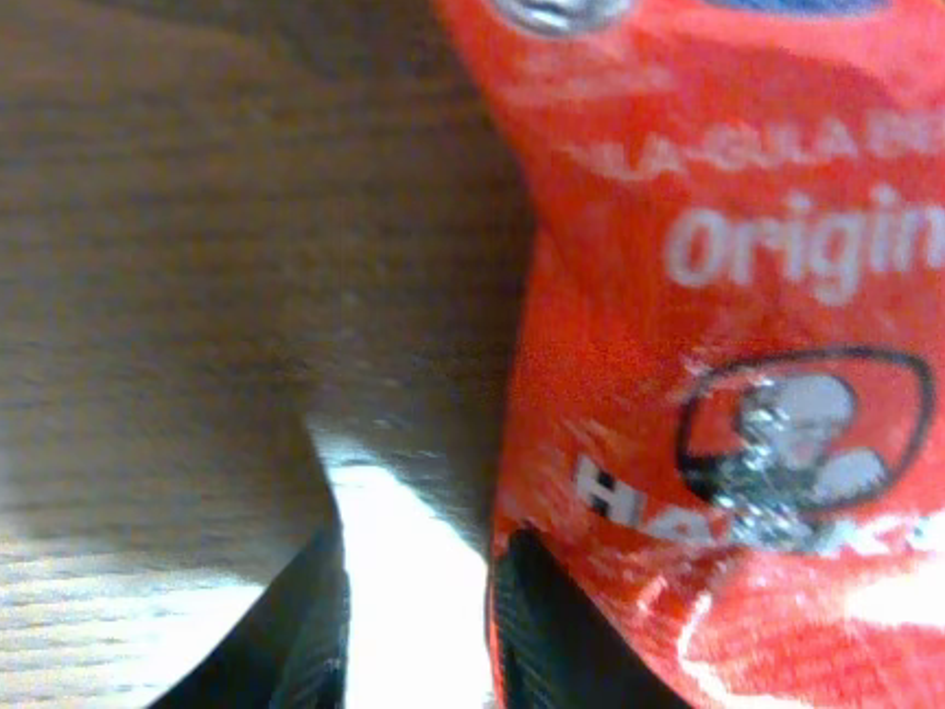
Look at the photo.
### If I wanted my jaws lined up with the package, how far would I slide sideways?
right: 3.7 centimeters

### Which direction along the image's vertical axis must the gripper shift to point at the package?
up

